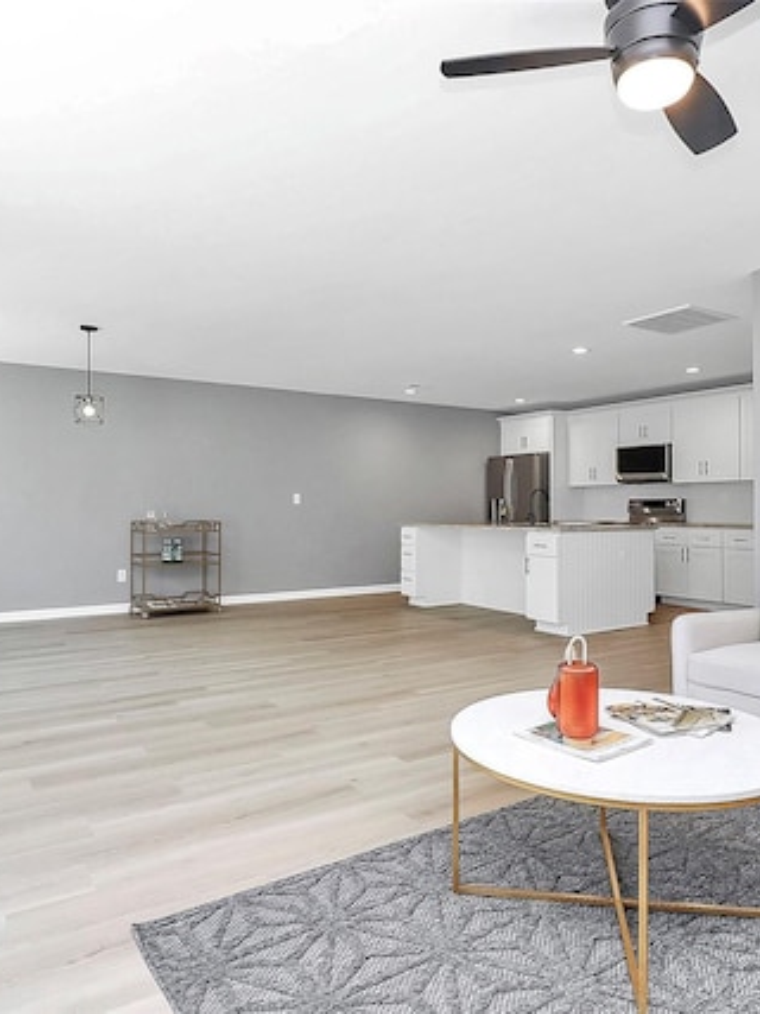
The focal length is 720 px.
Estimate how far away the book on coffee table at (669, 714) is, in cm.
211.1
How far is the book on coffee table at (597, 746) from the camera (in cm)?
190.1
